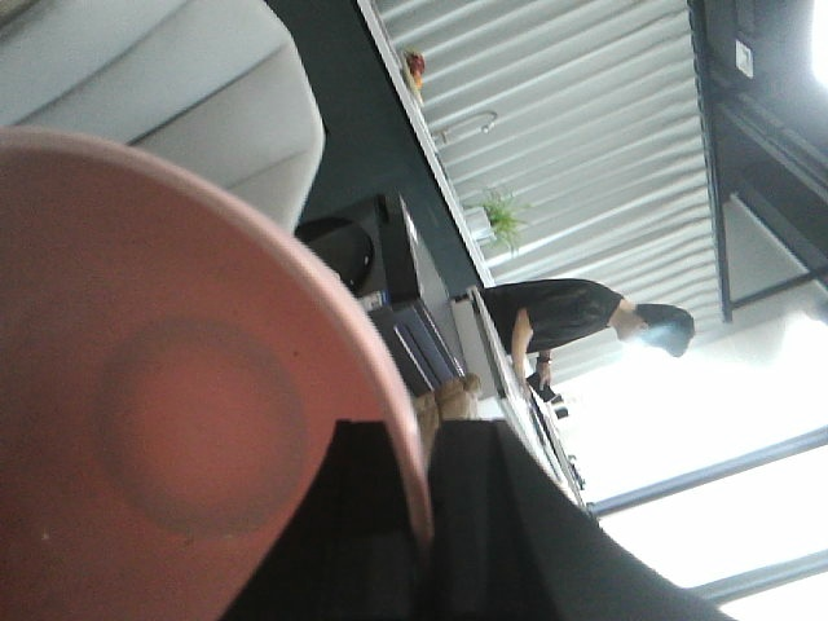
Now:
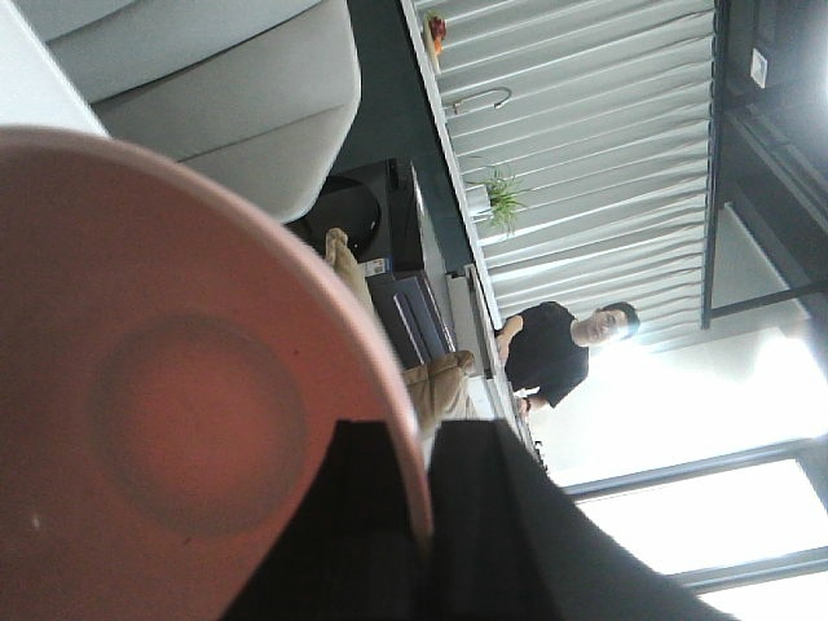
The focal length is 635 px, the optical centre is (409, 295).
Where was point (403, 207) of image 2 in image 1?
[395, 239]
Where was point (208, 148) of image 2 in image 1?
hidden
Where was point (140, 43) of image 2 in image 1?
[100, 116]
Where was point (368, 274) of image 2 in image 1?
[366, 310]
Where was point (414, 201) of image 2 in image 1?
[406, 232]
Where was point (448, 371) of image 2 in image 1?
[455, 396]
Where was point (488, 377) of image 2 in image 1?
[502, 397]
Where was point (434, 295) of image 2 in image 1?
[435, 323]
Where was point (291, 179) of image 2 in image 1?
hidden
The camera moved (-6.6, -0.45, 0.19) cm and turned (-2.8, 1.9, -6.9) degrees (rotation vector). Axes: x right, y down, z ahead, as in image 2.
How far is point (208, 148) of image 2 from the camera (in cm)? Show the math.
Match in image 1: hidden, so can't triangulate
Depth ≈ 101.6 cm
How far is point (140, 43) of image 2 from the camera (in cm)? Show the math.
Match in image 1: (100, 116)
Lens distortion: small
Without the rotation = (100, 116) rotated by (2.8, -1.9, 6.9) degrees = (95, 40)
Shift in x = 95 - 140 = -45 px
Pixels from centre = 95 - 409 = -314 px
Depth = (focal length · move right - pixels from centre · move ahead) / shift = (635 · (-6.6) - (-314) · 0.19) / (-45) = (-4191 - (-59.66)) / (-45) = -4131.34 / (-45) = 91.8 cm
